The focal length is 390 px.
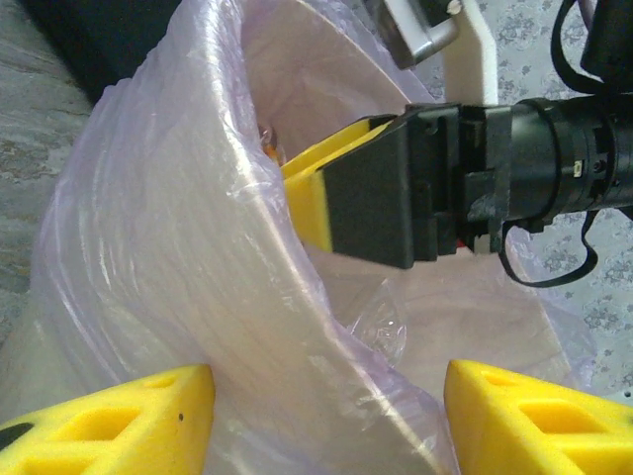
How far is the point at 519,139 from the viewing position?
0.169m

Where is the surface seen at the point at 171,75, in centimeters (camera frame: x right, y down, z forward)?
(-3.8, -4.2, 9.9)

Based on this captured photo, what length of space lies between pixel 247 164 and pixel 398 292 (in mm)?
243

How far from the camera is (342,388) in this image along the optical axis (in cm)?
7.7

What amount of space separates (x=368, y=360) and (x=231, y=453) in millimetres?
43

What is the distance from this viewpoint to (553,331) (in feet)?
0.803

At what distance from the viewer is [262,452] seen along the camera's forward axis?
91mm

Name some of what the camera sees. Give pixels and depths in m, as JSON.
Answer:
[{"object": "translucent pink bag", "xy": [148, 198], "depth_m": 0.092}]

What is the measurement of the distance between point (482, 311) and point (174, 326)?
0.790 feet

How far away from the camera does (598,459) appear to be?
0.188ft

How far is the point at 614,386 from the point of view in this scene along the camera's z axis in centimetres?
65.5

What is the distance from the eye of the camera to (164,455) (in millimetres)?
68

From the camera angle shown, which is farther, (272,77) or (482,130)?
(272,77)

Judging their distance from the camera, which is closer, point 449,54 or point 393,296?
point 449,54

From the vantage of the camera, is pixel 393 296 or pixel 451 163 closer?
pixel 451 163

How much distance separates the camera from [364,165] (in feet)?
0.492

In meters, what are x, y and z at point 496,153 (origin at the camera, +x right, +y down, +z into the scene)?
(0.065, -0.031, 0.144)

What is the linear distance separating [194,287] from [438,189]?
0.352 feet
